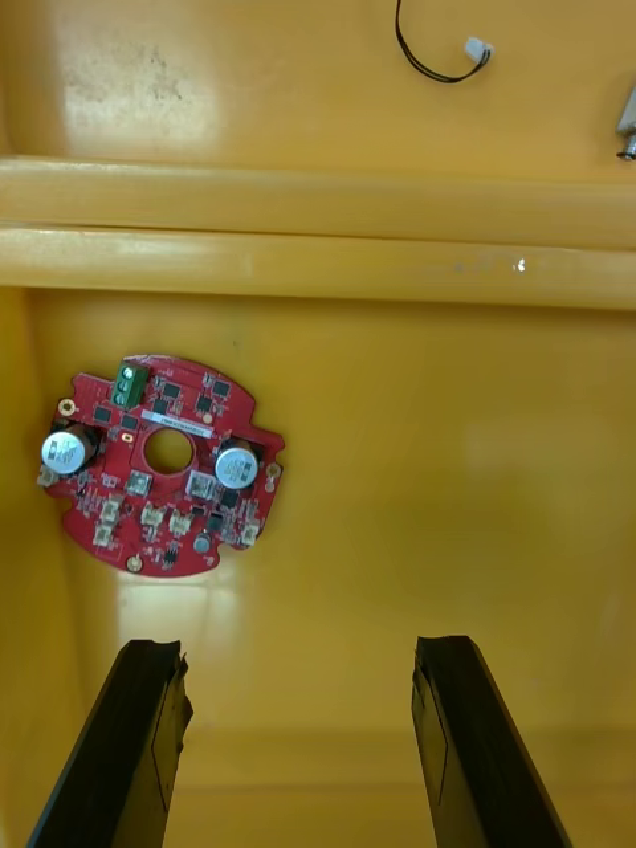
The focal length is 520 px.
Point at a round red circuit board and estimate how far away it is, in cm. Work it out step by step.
Location: (166, 464)
Endpoints: (136, 571), (188, 362)
Size in pixels = sqrt((188 - 136)**2 + (571 - 362)**2) = 215 px
Actual size ~ 9.0 cm
Distance from the camera = focal length * actual size / size in pixels = 520 * 9.0 / 215 = 21.8 cm
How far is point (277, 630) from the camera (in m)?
0.246
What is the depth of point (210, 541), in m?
0.213
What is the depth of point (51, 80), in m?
0.172
